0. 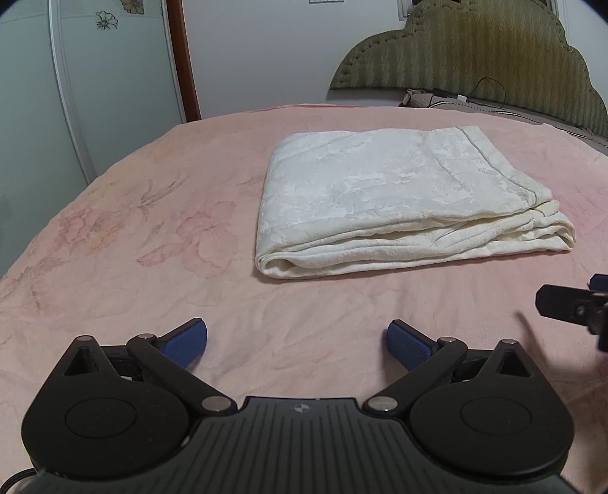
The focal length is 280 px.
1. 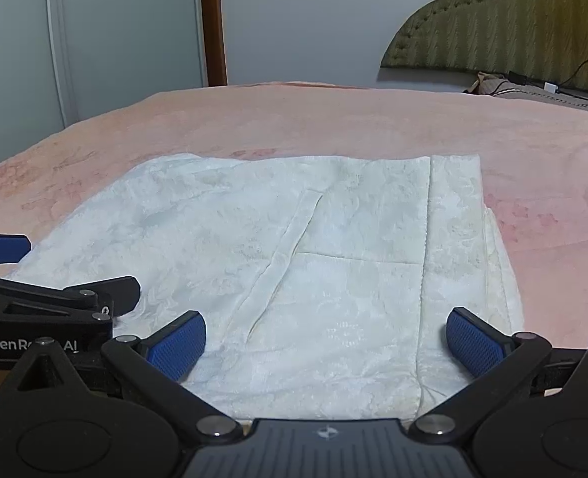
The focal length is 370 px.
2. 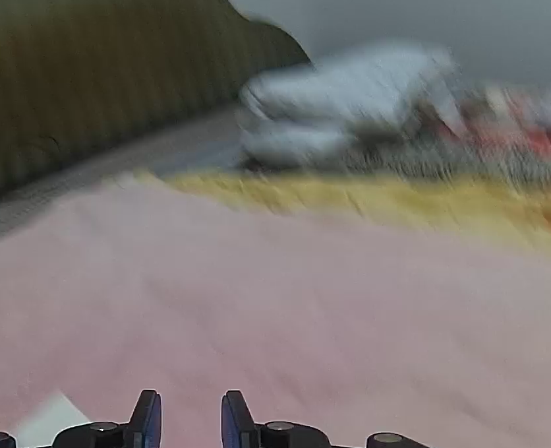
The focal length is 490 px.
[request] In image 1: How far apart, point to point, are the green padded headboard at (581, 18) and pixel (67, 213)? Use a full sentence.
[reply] As the crow flies, the green padded headboard at (581, 18) to pixel (67, 213) is 1606 mm.
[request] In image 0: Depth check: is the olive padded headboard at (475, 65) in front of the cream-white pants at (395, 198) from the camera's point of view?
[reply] No.
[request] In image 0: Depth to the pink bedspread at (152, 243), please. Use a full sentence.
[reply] The pink bedspread at (152, 243) lies at roughly 230 mm from the camera.
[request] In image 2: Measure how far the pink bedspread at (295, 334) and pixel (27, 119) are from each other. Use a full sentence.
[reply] Measured in 3D, the distance from the pink bedspread at (295, 334) to pixel (27, 119) is 1386 mm.
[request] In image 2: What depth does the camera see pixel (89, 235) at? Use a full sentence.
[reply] The camera sees pixel (89, 235) at a depth of 517 mm.
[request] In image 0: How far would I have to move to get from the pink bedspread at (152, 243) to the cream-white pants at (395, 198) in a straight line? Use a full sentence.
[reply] Measured in 3D, the distance from the pink bedspread at (152, 243) to the cream-white pants at (395, 198) is 206 mm.
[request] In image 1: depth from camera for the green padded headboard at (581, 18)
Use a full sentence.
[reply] Measured from the camera, the green padded headboard at (581, 18) is 890 mm away.
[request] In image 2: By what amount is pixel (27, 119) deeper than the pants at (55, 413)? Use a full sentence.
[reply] From the camera, pixel (27, 119) is more distant than the pants at (55, 413) by 1117 mm.
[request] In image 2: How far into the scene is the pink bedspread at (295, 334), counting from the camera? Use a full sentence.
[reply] Relative to the camera, the pink bedspread at (295, 334) sits at a depth of 280 mm.
